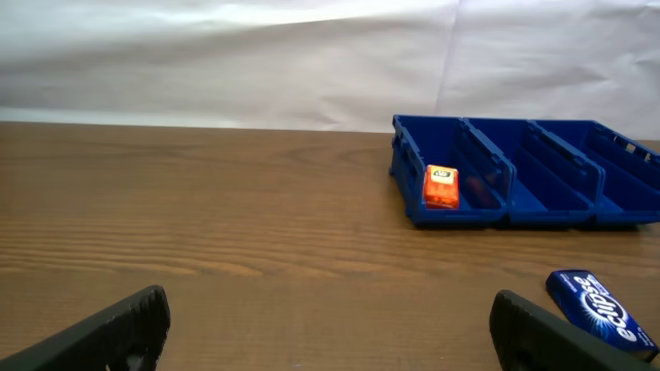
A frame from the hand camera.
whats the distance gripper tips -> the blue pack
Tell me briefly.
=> approx 28.6 cm
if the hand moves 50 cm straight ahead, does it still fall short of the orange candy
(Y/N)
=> N
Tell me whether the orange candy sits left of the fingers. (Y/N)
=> N
